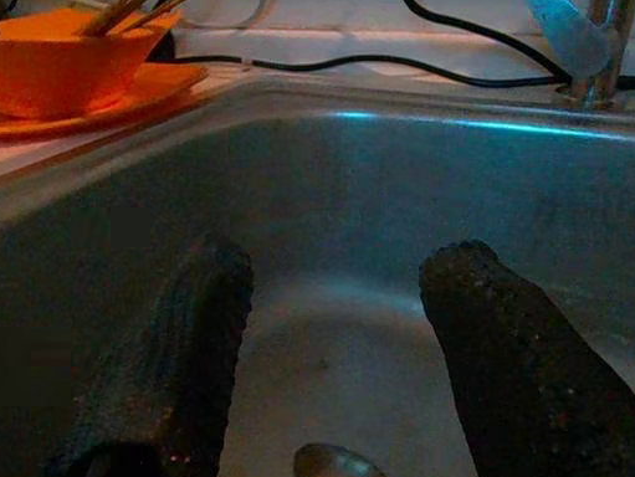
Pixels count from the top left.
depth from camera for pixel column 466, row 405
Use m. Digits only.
0.09
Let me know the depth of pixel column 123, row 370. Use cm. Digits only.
6
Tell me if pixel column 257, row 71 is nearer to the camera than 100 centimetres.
yes
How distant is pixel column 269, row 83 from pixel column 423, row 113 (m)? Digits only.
0.14
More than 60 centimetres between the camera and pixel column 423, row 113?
no
